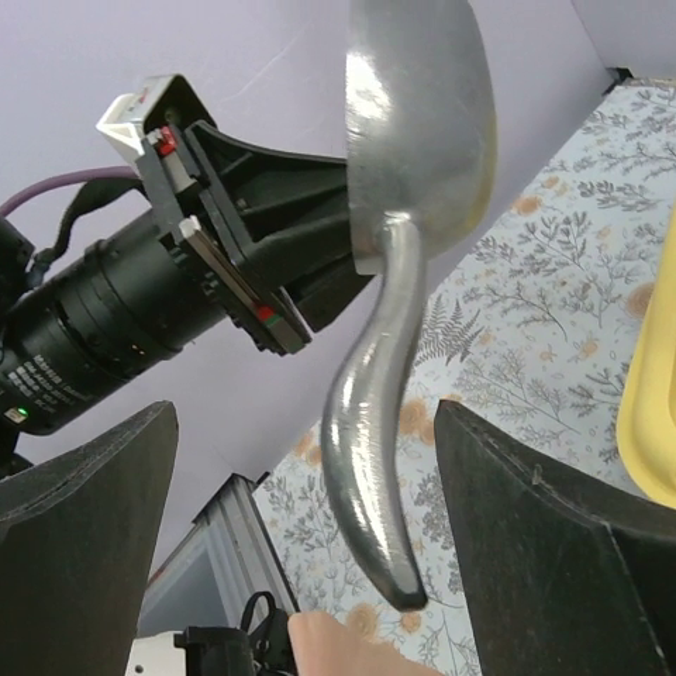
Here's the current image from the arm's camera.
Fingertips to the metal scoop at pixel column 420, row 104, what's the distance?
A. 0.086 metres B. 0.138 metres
A
